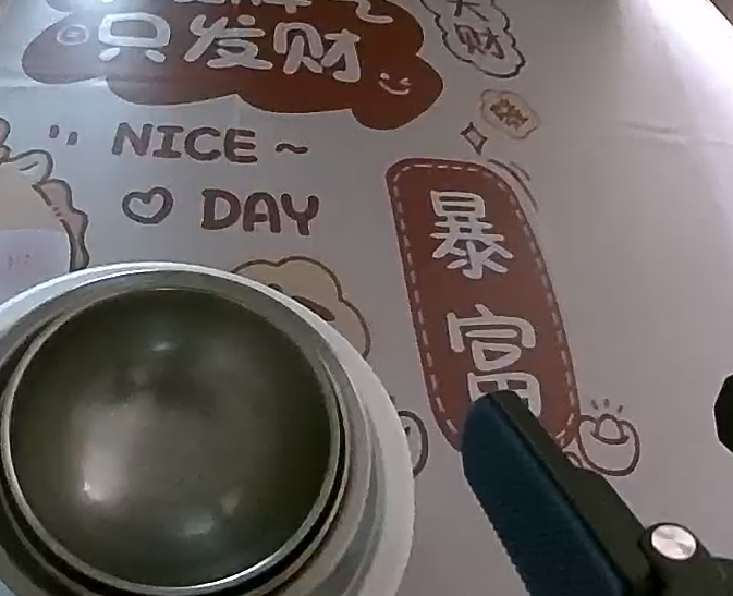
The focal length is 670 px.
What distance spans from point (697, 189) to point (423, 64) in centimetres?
25.7

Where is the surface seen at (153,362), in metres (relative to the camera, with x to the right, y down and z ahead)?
(-0.073, 0.023, 0.225)

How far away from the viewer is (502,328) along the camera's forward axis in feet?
1.256

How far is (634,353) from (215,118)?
315 mm

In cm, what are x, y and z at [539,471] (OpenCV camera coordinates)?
(2.7, 2.6, 9.7)

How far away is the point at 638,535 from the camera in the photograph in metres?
0.082

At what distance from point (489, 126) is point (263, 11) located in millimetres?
212

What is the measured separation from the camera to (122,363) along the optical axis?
22.1cm

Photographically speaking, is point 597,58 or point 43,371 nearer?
point 43,371

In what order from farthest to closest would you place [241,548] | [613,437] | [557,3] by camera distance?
[557,3] > [613,437] > [241,548]

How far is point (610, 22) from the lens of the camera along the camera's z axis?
0.660 metres

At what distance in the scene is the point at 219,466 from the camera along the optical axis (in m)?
0.216

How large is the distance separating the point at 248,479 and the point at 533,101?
0.419 metres

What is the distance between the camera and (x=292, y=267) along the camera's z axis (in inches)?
14.68

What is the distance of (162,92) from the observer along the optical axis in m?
0.435

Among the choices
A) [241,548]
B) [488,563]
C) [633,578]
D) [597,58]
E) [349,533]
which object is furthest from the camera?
[597,58]

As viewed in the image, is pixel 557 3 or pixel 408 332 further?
pixel 557 3

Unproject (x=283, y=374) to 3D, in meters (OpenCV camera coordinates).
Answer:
(-0.028, 0.027, 0.232)

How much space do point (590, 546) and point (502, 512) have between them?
25mm

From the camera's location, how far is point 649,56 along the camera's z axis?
0.634 meters

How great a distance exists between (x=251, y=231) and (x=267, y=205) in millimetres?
23

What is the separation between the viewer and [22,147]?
1.234 ft

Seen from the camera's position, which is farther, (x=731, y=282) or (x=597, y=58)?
(x=597, y=58)
